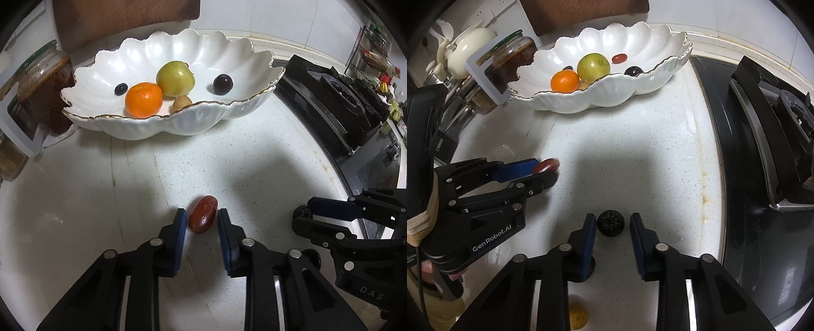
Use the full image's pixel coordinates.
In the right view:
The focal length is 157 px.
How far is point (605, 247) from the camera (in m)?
0.12
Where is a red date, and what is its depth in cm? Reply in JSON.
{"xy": [619, 58], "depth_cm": 22.0}
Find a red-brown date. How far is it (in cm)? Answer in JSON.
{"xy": [547, 165], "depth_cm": 15.6}
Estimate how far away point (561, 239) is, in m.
0.13
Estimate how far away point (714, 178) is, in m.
0.12
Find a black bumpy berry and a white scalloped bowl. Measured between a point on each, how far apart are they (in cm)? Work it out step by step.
Black bumpy berry: at (610, 223), depth ≈ 11.8 cm
White scalloped bowl: at (618, 94), depth ≈ 13.4 cm
Offset in the image plane ≈ 11.4 cm
Depth offset = 13.4 - 11.8 = 1.6 cm
Straight-line distance = √(offset in the image plane² + depth offset²) = √(11.4² + 1.6²) = 11.5 cm
